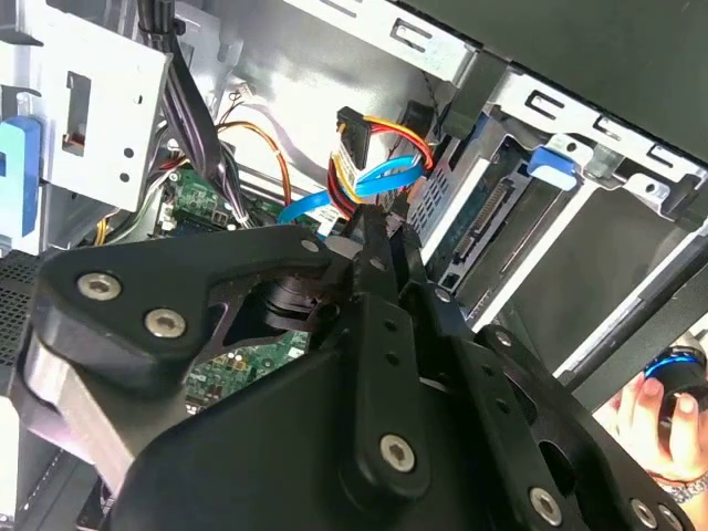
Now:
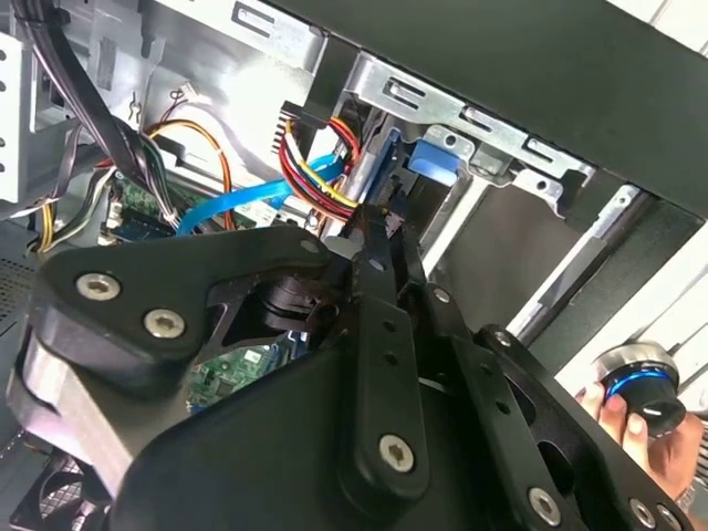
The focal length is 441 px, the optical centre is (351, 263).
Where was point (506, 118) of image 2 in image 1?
[639, 127]
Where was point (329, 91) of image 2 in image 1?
[472, 103]
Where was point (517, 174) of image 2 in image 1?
[623, 177]
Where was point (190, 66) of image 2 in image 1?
[247, 68]
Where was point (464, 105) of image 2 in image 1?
[599, 116]
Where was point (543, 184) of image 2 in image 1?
[652, 186]
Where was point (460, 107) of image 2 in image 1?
[595, 118]
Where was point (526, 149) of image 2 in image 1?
[649, 156]
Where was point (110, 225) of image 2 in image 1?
[165, 227]
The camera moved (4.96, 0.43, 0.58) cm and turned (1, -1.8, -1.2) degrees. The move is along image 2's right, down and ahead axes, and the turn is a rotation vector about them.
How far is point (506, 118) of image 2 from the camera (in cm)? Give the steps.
Same point in image 1: (639, 127)
Lens distortion: small
With the camera's turn undone = (639, 127) rotated by (-1, 1.8, 1.2) degrees = (660, 139)
Disparity in x = 660 - 506 = 154 px
Pixels from centre = 660 - 351 = 309 px
Depth = (focal length × move right - pixels from centre × move ahead) / disparity = (441 × 4.96 - 309 × 0.58) / 154 = (2187.36 - 179.22) / 154 = 2008.14 / 154 = 13.0 cm
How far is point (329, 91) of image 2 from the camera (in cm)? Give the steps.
Same point in image 1: (472, 103)
Lens distortion: small
With the camera's turn undone = (472, 103) rotated by (-1, 1.8, 1.2) degrees = (490, 113)
Disparity in x = 490 - 329 = 161 px
Pixels from centre = 490 - 351 = 139 px
Depth = (focal length × move right - pixels from centre × move ahead) / disparity = (441 × 4.96 - 139 × 0.58) / 161 = (2187.36 - 80.62) / 161 = 2106.74 / 161 = 13.1 cm
